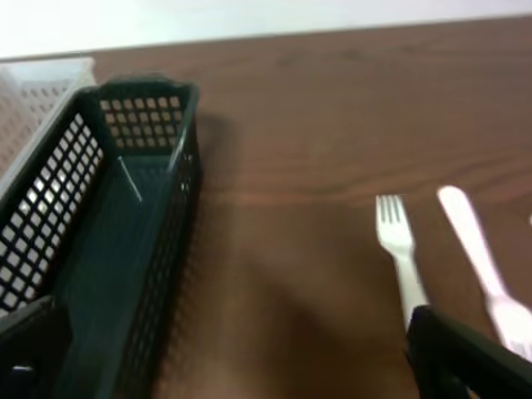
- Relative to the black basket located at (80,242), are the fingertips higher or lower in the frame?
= lower
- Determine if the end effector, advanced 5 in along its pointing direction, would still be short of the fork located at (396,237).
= yes
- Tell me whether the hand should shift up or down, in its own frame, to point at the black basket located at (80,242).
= down
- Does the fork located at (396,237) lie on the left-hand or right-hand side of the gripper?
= right
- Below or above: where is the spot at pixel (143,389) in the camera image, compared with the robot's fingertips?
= below
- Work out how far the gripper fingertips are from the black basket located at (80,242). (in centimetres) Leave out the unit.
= 27.1
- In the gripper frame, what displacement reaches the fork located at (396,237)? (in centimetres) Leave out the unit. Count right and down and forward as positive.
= [13.1, 8.2, 18.5]
